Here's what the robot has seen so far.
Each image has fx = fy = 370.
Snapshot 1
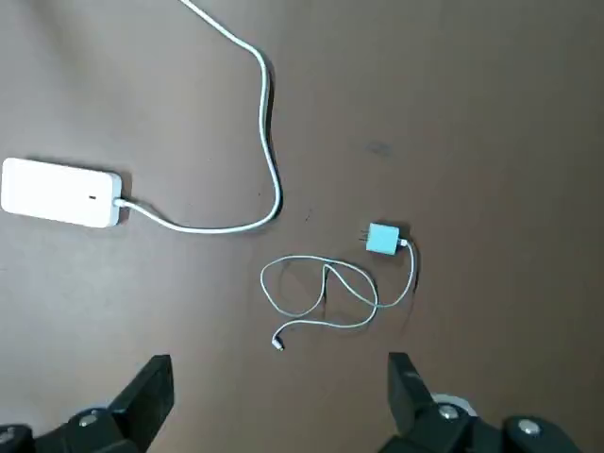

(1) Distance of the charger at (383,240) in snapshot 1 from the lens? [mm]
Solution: 555 millimeters
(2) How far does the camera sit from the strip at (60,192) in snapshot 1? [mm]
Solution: 573 millimeters
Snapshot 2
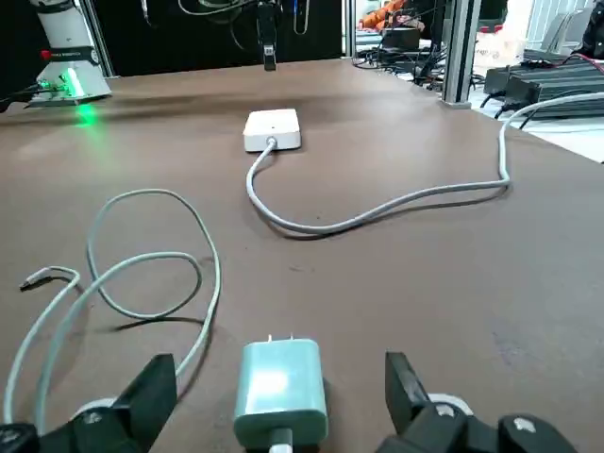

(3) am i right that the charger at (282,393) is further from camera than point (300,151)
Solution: no
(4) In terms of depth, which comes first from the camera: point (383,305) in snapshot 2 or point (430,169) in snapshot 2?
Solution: point (383,305) in snapshot 2
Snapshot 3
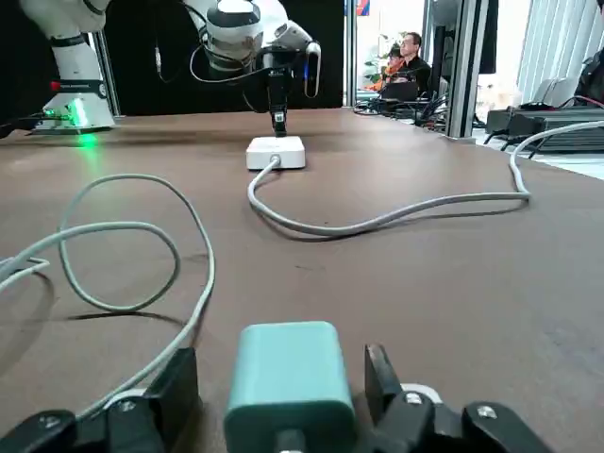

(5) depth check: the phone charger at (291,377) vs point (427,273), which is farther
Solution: point (427,273)
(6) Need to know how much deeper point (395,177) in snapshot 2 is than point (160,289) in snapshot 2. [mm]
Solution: 162 millimeters
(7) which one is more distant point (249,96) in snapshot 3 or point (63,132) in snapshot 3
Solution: point (63,132) in snapshot 3
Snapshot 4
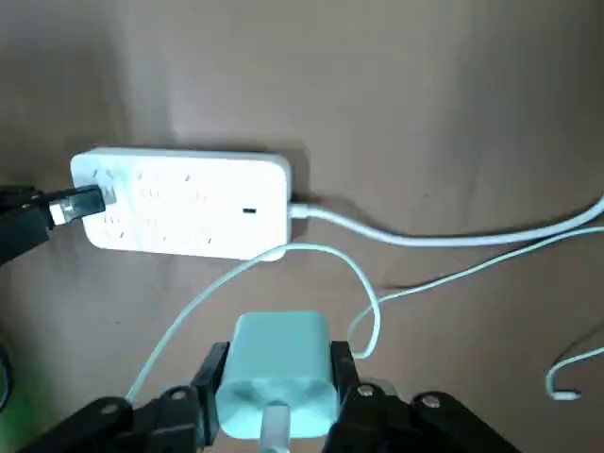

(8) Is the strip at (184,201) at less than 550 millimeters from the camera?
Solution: yes
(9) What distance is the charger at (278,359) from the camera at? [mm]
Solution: 129 millimeters
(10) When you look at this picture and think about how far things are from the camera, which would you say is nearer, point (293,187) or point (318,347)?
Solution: point (318,347)
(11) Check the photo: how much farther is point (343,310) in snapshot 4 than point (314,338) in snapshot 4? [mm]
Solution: 224 millimeters
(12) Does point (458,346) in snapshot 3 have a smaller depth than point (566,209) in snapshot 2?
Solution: yes
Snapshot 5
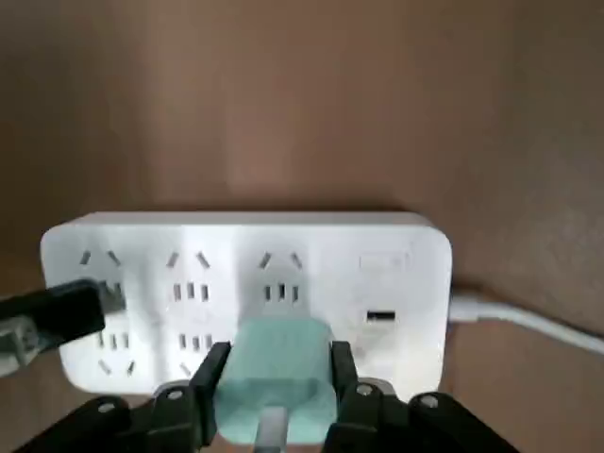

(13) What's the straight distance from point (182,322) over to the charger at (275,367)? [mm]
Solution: 63 millimeters
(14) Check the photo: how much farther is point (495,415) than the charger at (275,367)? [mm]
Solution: 80 millimeters
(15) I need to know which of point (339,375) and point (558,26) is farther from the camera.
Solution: point (558,26)
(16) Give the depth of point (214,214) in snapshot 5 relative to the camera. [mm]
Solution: 173 millimeters
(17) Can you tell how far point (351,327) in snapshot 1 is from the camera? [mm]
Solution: 599 millimeters
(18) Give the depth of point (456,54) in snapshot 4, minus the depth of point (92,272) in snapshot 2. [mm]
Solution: -40 millimeters
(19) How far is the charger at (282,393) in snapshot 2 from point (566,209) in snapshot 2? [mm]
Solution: 333 millimeters
